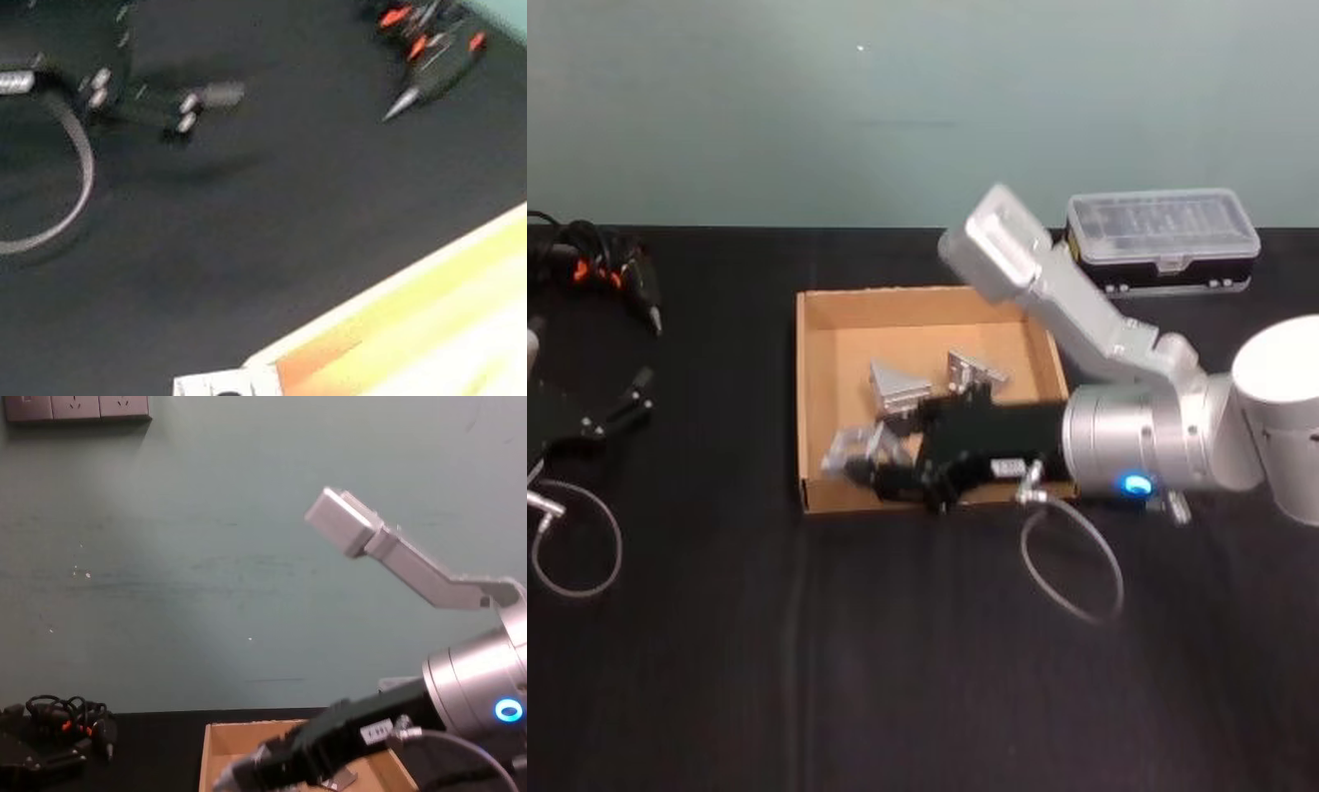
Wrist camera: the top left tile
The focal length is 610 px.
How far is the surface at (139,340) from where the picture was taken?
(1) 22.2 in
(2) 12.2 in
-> 2
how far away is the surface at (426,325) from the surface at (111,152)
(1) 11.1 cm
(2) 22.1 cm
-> 2
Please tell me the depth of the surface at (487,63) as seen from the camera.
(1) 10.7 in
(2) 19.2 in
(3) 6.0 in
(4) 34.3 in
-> 2
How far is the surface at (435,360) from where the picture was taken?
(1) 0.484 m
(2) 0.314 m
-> 2
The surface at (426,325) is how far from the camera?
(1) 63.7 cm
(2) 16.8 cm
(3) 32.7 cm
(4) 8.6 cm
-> 3
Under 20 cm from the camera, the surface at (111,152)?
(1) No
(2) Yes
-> 1
